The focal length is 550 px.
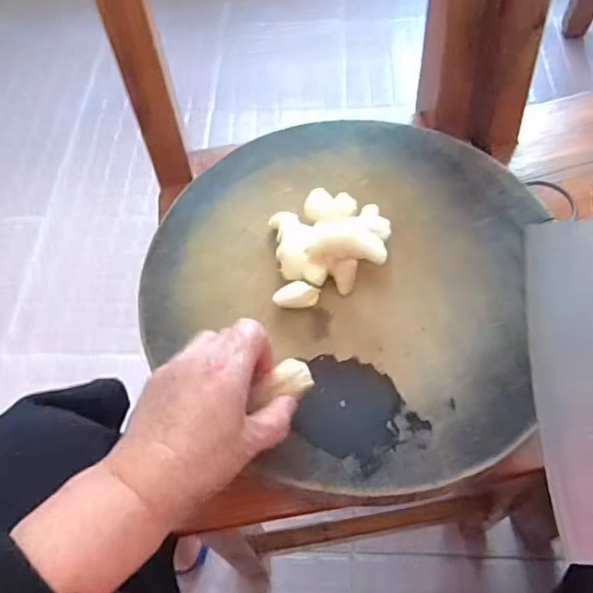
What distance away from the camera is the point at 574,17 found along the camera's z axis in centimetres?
129.5

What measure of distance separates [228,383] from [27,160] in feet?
3.66

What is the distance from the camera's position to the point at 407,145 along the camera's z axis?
544mm

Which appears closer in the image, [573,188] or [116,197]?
[573,188]

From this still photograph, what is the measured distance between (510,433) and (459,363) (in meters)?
0.06

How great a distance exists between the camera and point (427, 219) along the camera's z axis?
1.619 ft

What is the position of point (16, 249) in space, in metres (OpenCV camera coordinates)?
(-0.553, -0.092, 1.097)

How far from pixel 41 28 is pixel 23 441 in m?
1.36

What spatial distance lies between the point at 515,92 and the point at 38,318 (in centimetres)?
87.0

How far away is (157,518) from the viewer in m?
0.29

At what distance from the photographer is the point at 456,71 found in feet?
1.77

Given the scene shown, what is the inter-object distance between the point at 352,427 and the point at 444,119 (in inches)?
13.65

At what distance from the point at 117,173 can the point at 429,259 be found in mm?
880

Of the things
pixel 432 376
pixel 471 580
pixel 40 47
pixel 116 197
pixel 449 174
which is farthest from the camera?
pixel 40 47

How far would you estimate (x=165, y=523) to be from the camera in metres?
0.30

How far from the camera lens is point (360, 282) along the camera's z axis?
46.4cm

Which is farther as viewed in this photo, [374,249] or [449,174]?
[449,174]

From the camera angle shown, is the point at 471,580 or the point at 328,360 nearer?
the point at 328,360

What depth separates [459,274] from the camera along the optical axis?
460 millimetres

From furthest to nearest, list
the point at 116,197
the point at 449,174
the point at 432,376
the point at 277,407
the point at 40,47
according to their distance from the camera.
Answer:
the point at 40,47
the point at 116,197
the point at 449,174
the point at 432,376
the point at 277,407

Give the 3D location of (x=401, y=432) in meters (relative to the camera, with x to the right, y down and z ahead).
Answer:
(0.075, 0.097, 0.397)

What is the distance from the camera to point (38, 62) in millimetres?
1407

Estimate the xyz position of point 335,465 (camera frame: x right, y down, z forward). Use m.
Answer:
(0.027, 0.118, 0.387)
